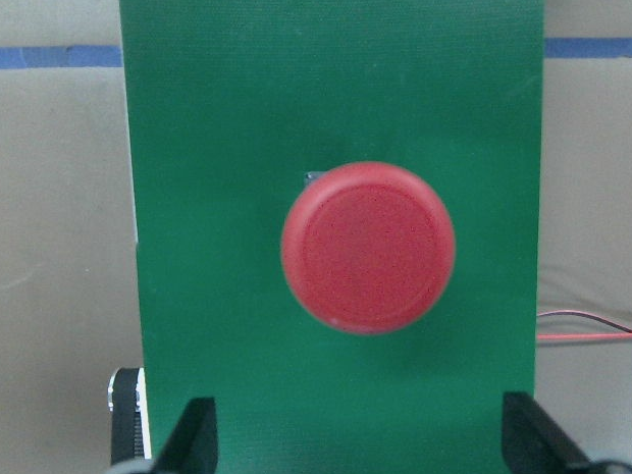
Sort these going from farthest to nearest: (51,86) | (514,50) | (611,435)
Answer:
(611,435) > (51,86) > (514,50)

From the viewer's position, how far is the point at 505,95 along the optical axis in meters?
0.167

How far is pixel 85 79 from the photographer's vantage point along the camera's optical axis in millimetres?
234

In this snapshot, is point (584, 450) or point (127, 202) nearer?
point (127, 202)

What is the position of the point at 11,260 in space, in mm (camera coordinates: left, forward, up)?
(156, 244, -12)

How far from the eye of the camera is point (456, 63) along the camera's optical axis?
6.56 inches

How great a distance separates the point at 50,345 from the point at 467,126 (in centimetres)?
23.1

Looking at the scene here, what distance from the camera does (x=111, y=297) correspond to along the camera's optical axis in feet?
0.814

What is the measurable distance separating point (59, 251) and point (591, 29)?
0.962ft

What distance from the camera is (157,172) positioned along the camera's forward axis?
16.9 cm

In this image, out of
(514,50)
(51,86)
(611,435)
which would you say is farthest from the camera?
(611,435)

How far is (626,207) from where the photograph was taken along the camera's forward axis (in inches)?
9.75

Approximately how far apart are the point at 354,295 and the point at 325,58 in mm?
85

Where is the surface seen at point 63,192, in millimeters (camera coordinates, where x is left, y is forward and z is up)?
(128, 241, 23)

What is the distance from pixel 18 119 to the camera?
0.236 metres

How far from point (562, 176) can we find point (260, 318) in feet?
0.574

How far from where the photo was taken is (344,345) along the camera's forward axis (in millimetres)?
179

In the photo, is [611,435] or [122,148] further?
[611,435]

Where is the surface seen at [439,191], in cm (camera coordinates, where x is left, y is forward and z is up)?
(-4.5, 17.2, 1.7)

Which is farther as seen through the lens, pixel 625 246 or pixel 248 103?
pixel 625 246

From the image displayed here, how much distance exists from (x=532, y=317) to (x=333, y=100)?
0.108 metres

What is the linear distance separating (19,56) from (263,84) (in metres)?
0.147

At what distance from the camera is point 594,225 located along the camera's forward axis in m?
0.249
